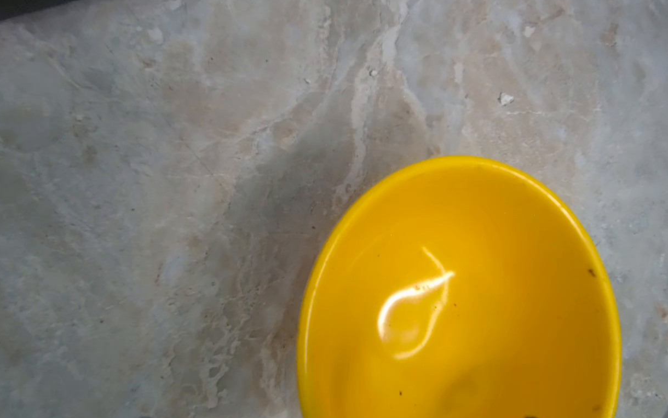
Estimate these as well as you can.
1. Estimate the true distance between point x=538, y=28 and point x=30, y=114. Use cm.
About 25.0 centimeters
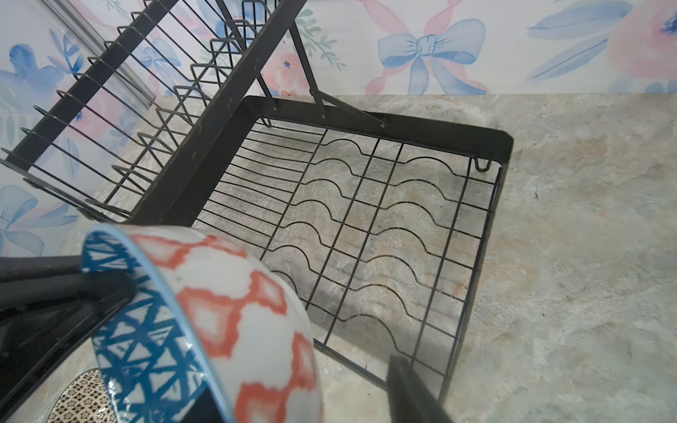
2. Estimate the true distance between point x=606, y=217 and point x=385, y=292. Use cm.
About 25.2 centimeters
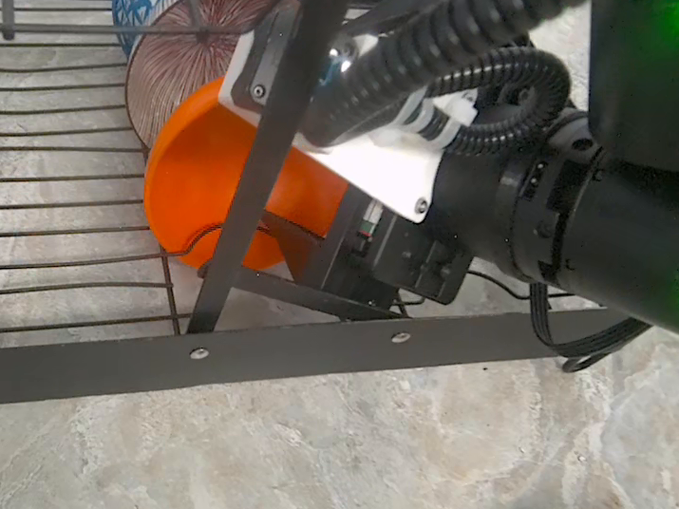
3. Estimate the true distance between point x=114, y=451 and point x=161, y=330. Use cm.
About 6.6 centimeters
